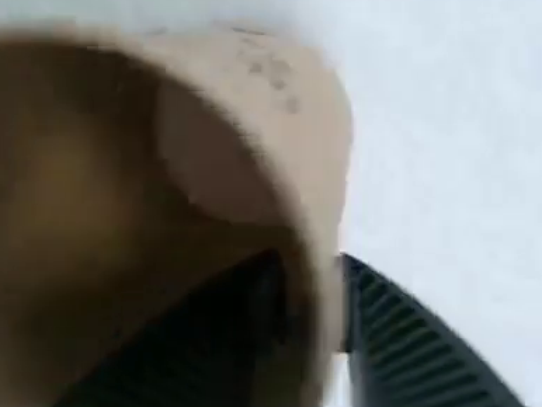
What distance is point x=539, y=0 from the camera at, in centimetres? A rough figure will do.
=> 15 centimetres
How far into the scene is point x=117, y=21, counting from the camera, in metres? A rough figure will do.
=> 0.16 metres
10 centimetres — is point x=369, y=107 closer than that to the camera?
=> no
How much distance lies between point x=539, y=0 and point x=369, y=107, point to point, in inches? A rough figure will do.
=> 2 inches
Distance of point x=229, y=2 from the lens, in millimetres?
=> 160 millimetres
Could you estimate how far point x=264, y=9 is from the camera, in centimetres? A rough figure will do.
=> 16 centimetres
